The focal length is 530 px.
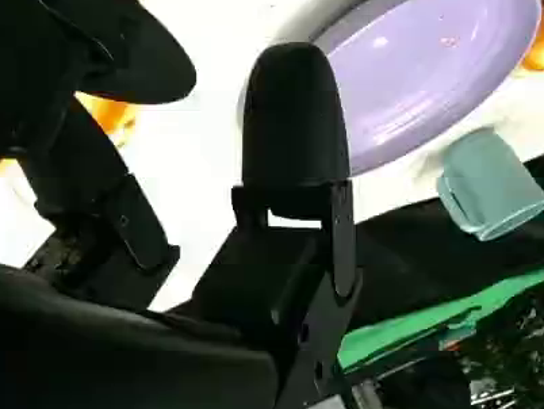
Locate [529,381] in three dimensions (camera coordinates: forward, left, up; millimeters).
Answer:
(3339, -1677, -1151)

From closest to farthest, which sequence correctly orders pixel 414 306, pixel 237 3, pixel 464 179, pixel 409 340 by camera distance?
pixel 237 3
pixel 464 179
pixel 414 306
pixel 409 340

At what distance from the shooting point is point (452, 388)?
299.3cm

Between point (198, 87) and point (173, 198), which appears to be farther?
point (173, 198)

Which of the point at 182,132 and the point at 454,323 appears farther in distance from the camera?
the point at 454,323

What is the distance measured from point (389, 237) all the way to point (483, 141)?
49.2cm

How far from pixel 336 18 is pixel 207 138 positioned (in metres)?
0.108

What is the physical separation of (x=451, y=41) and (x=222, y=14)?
0.174 meters

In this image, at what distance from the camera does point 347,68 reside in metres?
0.331

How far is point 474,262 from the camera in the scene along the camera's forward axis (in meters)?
1.015

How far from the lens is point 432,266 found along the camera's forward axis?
39.24 inches

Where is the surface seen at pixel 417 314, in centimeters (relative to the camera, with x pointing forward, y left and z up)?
(98.1, -27.3, -20.8)

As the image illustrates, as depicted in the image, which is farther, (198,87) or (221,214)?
(221,214)

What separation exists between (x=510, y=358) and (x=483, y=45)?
139.72 inches

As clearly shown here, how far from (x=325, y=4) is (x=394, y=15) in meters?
0.046

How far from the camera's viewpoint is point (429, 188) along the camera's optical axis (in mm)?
645

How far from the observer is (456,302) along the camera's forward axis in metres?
1.002

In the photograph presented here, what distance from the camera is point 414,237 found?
1013 millimetres

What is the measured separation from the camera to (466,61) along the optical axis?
1.232ft

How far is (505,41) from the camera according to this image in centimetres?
35.5

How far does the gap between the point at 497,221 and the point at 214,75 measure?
334 mm

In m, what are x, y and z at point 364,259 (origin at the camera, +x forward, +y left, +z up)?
(0.977, -0.172, -0.102)

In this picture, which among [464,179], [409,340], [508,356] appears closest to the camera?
[464,179]
